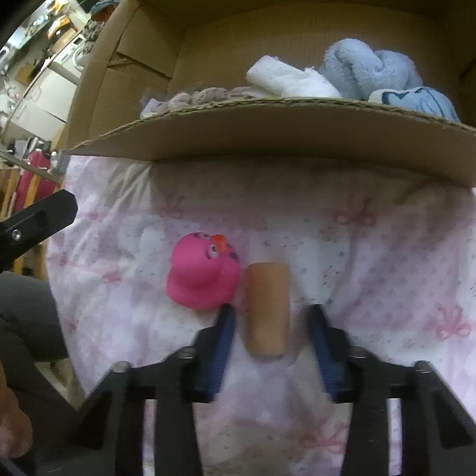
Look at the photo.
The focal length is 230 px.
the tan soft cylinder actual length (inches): 2.0
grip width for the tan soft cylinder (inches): 0.9
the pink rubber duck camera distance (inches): 4.3
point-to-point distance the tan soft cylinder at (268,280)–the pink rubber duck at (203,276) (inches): 1.3
